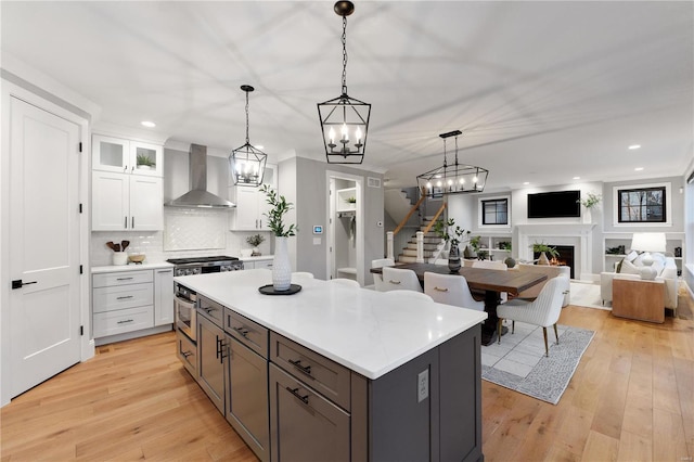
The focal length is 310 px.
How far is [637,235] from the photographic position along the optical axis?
6.30m

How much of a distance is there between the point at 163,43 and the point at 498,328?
416cm

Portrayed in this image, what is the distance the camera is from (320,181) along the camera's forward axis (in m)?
5.22

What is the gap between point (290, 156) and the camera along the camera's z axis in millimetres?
5000

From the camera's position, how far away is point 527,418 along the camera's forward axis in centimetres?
221

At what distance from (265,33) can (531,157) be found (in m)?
5.16

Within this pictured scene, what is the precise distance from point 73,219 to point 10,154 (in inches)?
29.7

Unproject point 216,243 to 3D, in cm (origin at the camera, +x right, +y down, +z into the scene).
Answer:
(-208, 20, 494)

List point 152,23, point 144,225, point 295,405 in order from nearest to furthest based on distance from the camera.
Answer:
point 295,405, point 152,23, point 144,225

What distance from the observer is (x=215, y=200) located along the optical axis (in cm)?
451

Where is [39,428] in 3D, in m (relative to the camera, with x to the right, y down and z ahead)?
(-2.10, 1.35, 2.12)

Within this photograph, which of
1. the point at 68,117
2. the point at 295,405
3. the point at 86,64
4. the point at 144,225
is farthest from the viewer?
the point at 144,225

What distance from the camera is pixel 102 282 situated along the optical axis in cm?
357

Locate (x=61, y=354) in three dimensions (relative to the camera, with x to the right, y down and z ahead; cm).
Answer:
(-269, 116, 293)

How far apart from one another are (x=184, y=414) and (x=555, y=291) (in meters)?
3.44

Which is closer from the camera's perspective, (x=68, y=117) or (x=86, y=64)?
(x=86, y=64)

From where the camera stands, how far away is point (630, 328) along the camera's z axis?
4.16 metres

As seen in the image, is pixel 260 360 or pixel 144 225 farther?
pixel 144 225

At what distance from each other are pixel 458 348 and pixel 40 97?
12.6ft

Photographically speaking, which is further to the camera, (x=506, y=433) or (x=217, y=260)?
(x=217, y=260)

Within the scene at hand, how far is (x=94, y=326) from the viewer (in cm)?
354

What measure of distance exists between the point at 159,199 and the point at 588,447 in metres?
4.92

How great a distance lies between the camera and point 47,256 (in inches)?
110
